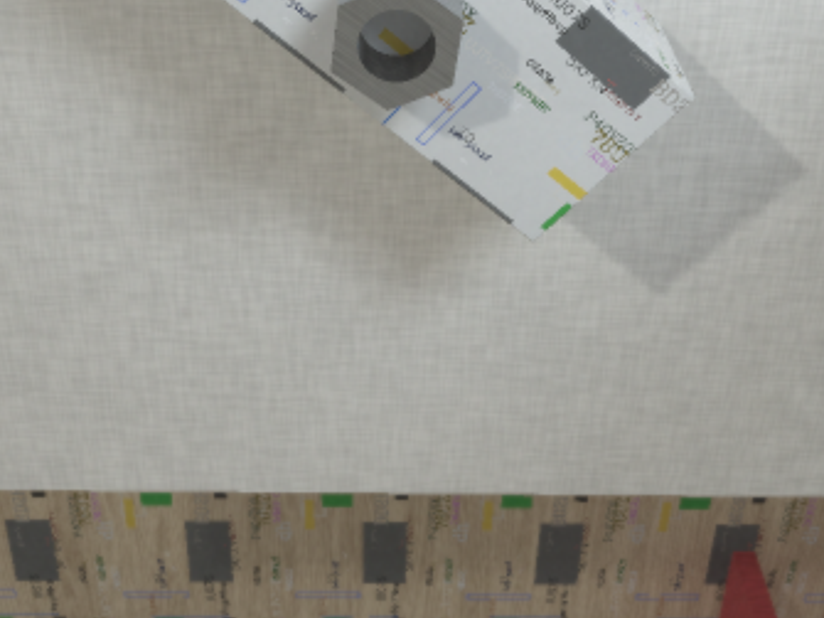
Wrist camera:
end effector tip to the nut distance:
30.0cm
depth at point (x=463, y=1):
39.1cm
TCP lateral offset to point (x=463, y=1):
right 1.2cm
